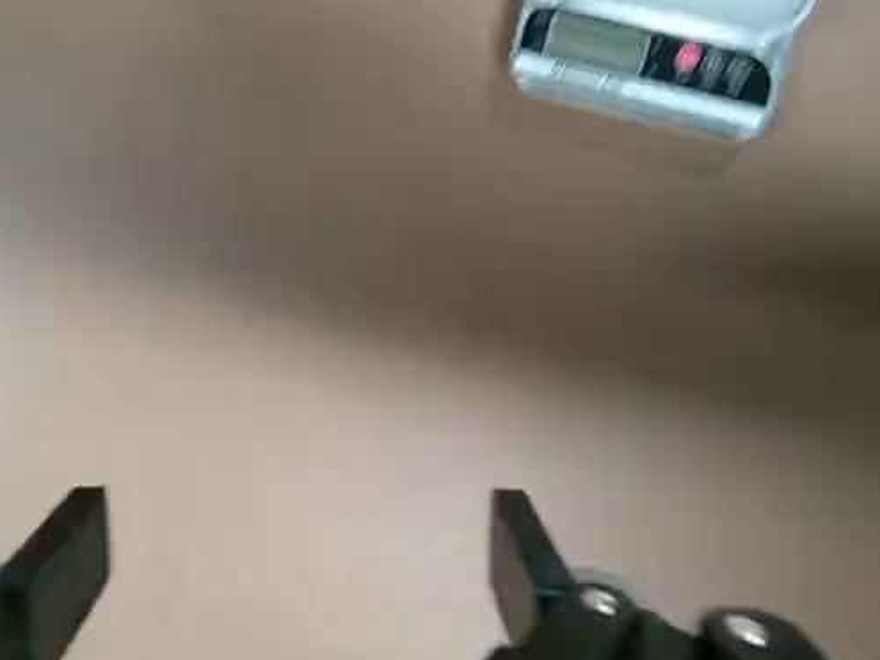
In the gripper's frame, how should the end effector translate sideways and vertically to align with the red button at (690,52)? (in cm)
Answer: right 19.9 and up 14.8
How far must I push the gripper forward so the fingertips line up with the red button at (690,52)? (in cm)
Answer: 25.0
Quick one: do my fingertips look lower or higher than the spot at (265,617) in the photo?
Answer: higher
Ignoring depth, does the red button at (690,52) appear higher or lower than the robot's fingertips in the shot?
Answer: higher
